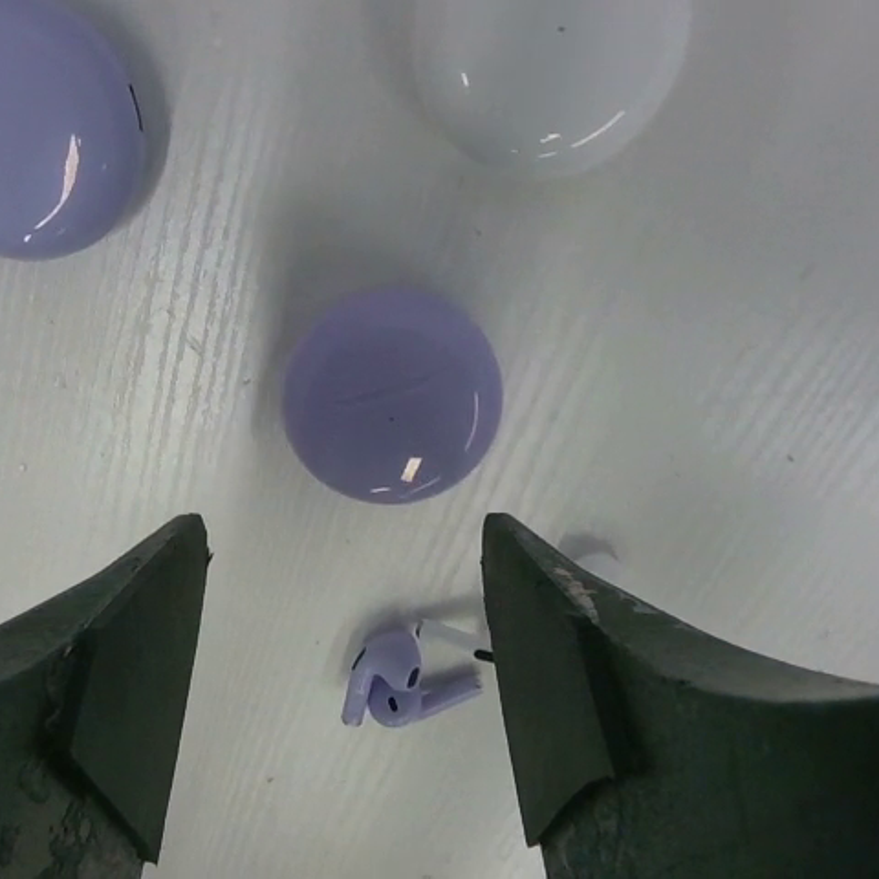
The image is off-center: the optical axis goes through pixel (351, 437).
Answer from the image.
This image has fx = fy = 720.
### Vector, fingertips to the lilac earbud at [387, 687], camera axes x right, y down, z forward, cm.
1.2, 4.9, 4.6

